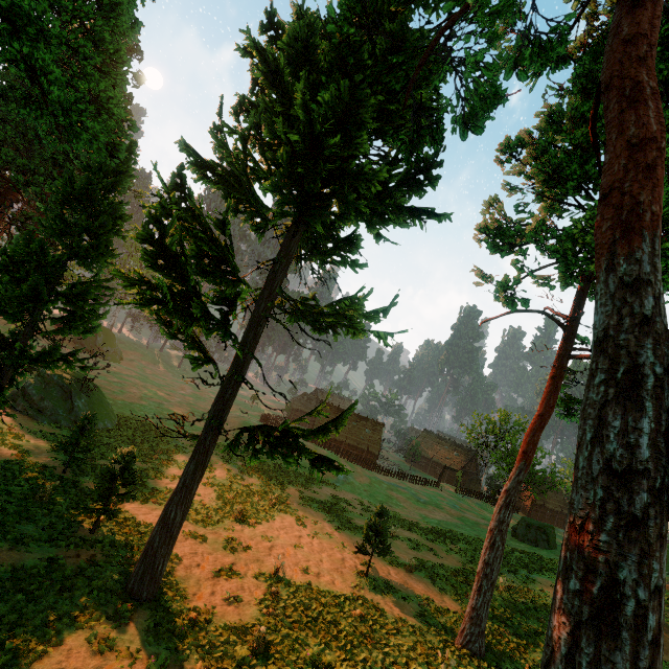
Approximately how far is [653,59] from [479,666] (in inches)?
715

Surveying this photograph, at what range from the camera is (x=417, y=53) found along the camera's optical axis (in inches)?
369

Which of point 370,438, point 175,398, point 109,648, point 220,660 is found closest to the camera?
point 109,648

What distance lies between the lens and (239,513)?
66.9 feet

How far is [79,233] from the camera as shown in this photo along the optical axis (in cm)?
1527

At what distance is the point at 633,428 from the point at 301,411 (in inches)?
2674

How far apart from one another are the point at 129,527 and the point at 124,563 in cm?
326

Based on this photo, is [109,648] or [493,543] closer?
[109,648]

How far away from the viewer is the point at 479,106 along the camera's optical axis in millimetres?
8969

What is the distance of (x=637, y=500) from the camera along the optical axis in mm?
3736

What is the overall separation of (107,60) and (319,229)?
7489 mm

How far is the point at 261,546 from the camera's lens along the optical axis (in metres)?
17.9

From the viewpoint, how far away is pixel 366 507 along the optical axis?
32.4 metres

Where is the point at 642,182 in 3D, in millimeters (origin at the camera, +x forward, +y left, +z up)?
(5004, -4605, 2275)

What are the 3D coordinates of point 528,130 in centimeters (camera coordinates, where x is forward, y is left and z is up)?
(1653, -958, 1010)

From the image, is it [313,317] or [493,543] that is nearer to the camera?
[313,317]

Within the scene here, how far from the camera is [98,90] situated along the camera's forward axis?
8.03 metres

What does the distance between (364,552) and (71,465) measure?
59.5 feet

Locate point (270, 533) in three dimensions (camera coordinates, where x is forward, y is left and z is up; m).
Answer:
(19.73, 3.79, -11.75)

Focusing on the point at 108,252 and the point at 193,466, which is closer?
the point at 193,466

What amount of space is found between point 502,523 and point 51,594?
15.9 meters

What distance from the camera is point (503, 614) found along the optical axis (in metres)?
17.3

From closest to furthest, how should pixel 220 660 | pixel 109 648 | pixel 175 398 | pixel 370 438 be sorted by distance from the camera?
1. pixel 109 648
2. pixel 220 660
3. pixel 175 398
4. pixel 370 438
